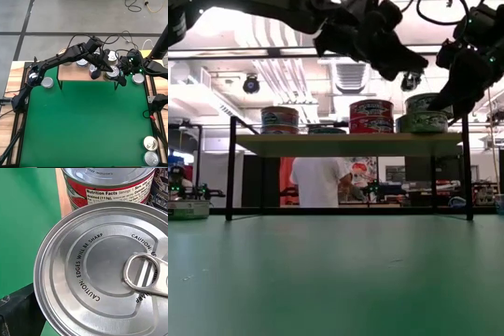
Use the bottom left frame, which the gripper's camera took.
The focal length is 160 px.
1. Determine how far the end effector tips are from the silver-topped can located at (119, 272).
22 millimeters.
